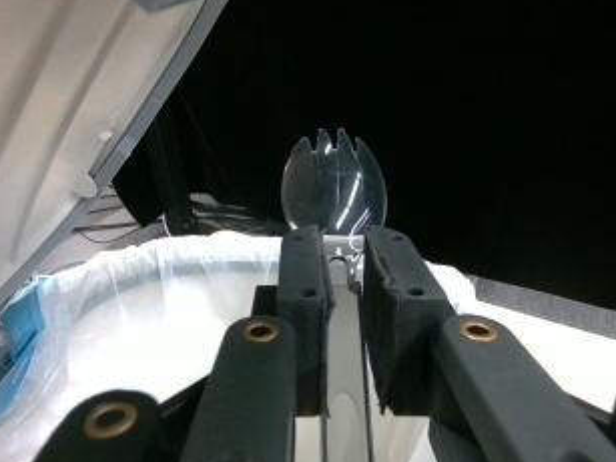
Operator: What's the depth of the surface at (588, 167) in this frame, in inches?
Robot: Roughly 41.3 inches from the viewpoint.
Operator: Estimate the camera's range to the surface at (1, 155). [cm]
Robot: Around 12.0 centimeters.
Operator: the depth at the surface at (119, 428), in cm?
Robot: About 5.5 centimeters from the camera.
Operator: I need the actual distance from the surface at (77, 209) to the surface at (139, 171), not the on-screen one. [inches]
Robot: Approximately 61.8 inches.
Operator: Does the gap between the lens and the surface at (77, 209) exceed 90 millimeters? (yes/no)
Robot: yes
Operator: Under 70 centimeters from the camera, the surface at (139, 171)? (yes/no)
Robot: no
